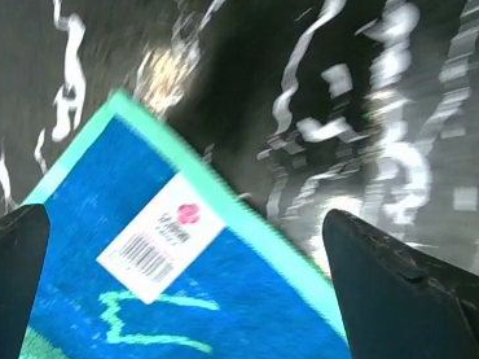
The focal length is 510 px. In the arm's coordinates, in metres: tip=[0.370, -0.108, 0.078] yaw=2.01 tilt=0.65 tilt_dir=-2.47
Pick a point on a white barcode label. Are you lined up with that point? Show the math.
White barcode label: pixel (162, 236)
Going straight down, the gripper lands at: (214, 167)
Gap right in the picture ≈ -0.020 m
Gap up in the picture ≈ -0.029 m
Picture right, in the arm's axes = (cos(yaw), sin(yaw)) = (cos(2.01), sin(2.01)) = (-0.425, 0.905)
Picture up, in the arm's axes = (-sin(yaw), cos(yaw)) = (-0.905, -0.425)
Move = gap right * picture right + gap up * picture up = -0.020 * (-0.425, 0.905) + (-0.029) * (-0.905, -0.425) = (0.035, -0.006) m
Target = tip + move = (0.370, -0.108) + (0.035, -0.006) = (0.405, -0.114) m
Length of the move = sqrt(0.035^2 + (-0.006)^2) = 0.036 m
Lined up (within 0.02 m)? 0.036 >= 0.02, so no
